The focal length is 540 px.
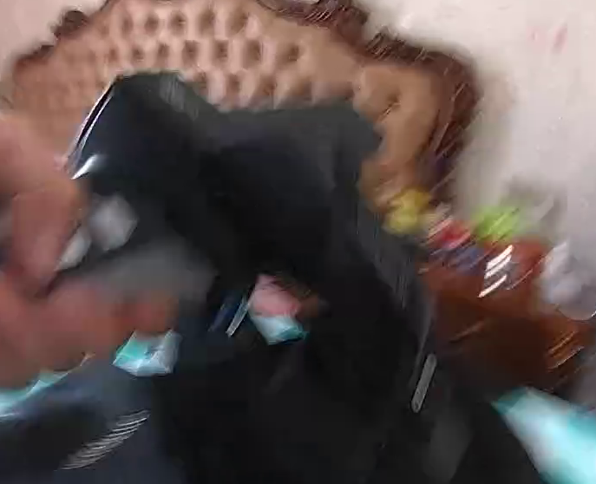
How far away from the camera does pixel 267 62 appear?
1.707 metres

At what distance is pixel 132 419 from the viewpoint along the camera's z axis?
0.339m

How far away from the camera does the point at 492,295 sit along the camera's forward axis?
1.148m

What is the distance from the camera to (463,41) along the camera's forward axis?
58.40 inches

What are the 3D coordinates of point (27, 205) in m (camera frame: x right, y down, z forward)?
(-0.077, -0.014, 0.142)

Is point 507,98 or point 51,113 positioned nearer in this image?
point 507,98

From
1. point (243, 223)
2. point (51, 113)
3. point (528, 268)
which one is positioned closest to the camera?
point (243, 223)

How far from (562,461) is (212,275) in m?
0.442

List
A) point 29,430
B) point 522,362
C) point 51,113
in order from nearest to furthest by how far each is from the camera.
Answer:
point 29,430 → point 522,362 → point 51,113

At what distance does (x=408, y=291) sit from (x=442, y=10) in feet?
5.115

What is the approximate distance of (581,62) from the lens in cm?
133.4

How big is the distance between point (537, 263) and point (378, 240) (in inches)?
48.12

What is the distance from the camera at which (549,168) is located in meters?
1.424

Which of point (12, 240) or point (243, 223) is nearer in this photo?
point (12, 240)

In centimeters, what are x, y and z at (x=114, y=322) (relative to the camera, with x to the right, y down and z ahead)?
(-5.4, 2.3, 15.1)

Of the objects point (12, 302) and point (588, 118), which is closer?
point (12, 302)

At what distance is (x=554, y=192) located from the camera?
4.671 ft

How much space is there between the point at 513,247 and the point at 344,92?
2.190 feet

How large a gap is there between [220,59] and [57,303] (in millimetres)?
1781

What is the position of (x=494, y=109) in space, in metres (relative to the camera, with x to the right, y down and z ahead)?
(0.577, -0.410, 1.474)

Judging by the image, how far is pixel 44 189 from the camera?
14.5 centimetres

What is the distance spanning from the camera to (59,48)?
84.55 inches

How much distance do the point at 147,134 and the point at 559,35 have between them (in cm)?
155.8
